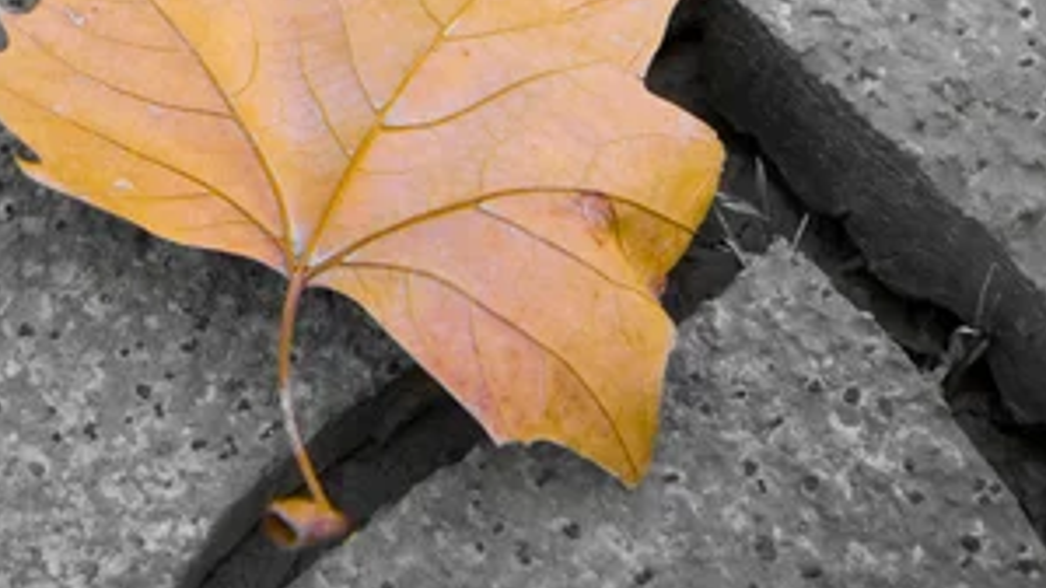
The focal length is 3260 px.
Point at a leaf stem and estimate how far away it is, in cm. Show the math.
Location: (285, 393)
Edge pixels: (295, 271), (323, 509)
Size in the image = sqrt((323 - 295)^2 + (509 - 271)^2) = 240 px
Real size: about 3.9 cm
Depth = focal length * real size / size in the image = 3260 * 3.9 / 240 = 53.0 cm
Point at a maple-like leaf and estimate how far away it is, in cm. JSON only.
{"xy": [407, 113], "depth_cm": 54.6}
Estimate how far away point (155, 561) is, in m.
0.537
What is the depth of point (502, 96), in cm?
54.7
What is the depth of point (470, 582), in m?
0.538
